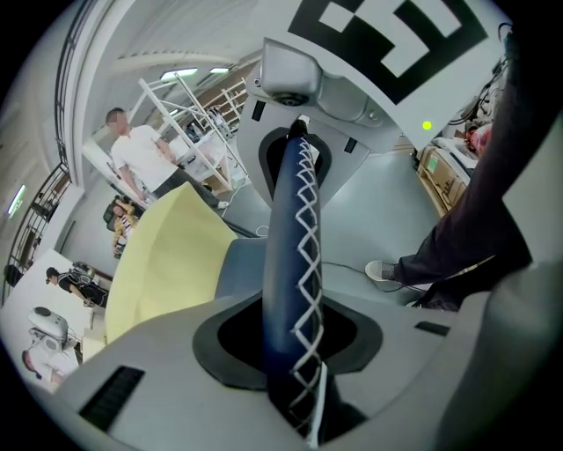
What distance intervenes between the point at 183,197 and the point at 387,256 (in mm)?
1103

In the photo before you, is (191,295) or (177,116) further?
(177,116)

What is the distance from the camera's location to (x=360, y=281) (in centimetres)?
67.8

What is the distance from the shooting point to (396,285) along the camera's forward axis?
59.0 cm

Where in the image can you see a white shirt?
[142, 158]

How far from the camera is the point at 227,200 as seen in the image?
1.67 metres

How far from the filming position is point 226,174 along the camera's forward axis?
181.3cm

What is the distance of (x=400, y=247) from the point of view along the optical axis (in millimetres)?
687

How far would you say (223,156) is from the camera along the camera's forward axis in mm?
1695

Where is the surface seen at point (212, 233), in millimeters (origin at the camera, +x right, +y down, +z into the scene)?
(-330, 52, 566)

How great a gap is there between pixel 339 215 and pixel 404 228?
1.565 ft

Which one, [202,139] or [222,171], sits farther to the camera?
[222,171]

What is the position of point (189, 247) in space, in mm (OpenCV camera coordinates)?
(-361, 94, 441)

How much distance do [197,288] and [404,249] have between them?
1129 millimetres

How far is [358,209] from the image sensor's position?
0.93 m

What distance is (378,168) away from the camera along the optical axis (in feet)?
3.51

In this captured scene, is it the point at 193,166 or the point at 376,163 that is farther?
the point at 193,166

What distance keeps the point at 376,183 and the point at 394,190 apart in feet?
0.55
